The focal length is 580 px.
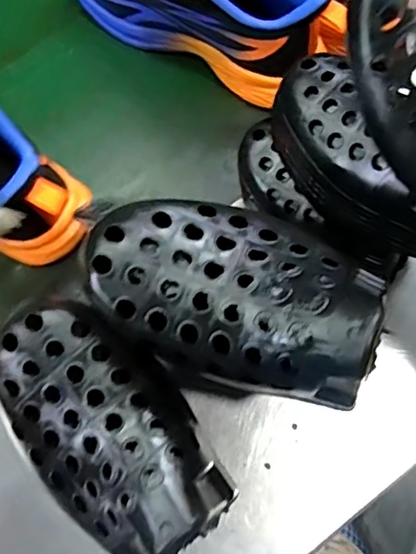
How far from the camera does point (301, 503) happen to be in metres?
0.41

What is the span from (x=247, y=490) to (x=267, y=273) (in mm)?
214

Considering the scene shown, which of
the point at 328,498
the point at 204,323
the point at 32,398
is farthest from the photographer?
the point at 328,498

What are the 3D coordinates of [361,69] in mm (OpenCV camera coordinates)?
(75, -101, 279)

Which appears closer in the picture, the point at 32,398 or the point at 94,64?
the point at 32,398

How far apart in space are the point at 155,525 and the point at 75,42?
0.46 meters

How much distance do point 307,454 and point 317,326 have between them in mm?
212

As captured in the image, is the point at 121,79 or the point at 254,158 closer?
the point at 254,158

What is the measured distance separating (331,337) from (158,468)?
10.0 centimetres

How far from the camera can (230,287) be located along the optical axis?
0.855 ft

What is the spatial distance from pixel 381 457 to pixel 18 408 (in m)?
0.26

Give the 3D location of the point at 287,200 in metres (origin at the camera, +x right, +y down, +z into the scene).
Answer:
(0.055, -0.053, 0.402)

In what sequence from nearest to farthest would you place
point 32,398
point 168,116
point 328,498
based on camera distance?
point 32,398
point 328,498
point 168,116

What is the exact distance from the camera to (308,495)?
0.41 m

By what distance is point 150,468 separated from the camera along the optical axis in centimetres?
26.5

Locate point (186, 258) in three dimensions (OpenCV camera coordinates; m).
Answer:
(-0.010, -0.008, 0.270)

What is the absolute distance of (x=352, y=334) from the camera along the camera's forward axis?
23.1 centimetres

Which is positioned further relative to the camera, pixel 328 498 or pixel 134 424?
pixel 328 498

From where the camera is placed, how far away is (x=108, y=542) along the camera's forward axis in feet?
0.93

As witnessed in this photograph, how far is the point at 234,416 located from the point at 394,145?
229 millimetres

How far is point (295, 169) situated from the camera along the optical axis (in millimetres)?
378

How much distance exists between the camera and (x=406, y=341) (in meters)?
0.45

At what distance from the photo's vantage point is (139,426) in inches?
10.88
